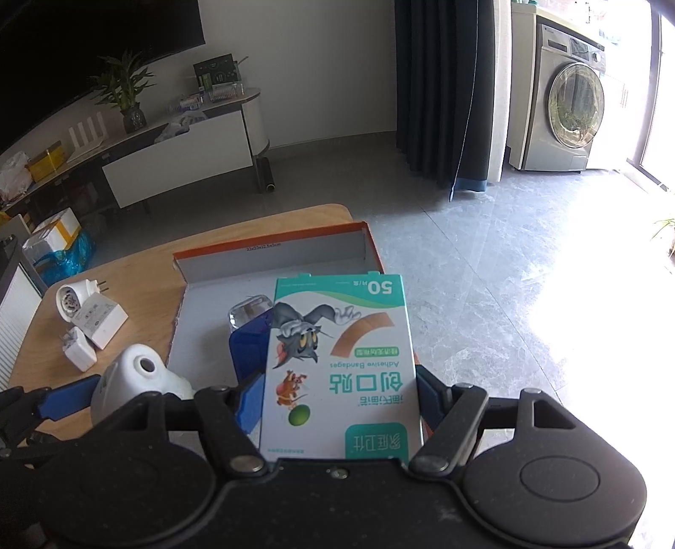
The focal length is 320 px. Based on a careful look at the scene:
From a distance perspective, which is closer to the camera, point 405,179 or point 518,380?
point 518,380

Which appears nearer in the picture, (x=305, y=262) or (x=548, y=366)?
(x=305, y=262)

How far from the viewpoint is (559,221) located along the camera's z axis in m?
1.091

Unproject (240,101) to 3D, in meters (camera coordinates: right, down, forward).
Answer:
(-0.384, -0.696, 1.085)

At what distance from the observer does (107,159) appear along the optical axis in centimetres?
104.2

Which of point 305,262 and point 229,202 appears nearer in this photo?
point 305,262

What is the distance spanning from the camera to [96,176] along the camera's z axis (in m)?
1.262

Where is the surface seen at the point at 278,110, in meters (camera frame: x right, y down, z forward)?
(-0.307, -0.857, 1.474)

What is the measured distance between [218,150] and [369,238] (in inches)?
39.21

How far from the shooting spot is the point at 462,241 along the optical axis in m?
1.018

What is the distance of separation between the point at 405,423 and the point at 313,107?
5.543 feet

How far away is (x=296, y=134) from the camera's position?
159.6 centimetres

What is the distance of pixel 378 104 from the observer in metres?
1.542

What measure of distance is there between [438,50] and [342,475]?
1.336m

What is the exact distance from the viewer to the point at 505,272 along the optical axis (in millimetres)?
894

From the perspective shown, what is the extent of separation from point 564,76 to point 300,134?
1460 mm

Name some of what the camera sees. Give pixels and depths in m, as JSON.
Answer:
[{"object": "light teal cardboard bandage box", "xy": [337, 368], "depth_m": 0.126}]

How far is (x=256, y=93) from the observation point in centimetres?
114.9
